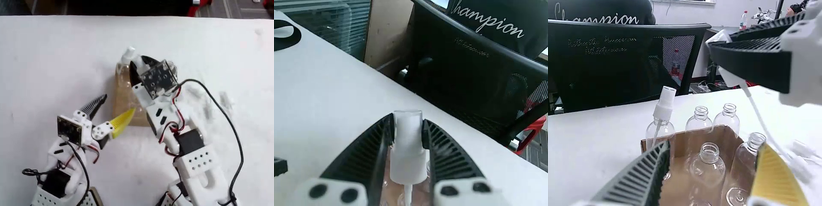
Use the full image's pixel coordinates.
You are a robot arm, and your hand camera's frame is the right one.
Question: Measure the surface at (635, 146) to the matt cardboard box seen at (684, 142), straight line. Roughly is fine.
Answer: 11 cm

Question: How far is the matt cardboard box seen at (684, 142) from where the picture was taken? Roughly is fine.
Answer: 34 cm

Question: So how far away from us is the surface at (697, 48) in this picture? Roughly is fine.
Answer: 71 cm

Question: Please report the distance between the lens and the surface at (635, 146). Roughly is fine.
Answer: 39 cm

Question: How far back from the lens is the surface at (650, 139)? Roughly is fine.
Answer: 27 cm

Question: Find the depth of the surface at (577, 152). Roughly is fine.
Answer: 36 cm

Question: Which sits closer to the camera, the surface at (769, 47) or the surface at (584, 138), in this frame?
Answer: The surface at (769, 47)

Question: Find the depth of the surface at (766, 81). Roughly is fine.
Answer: 11 cm

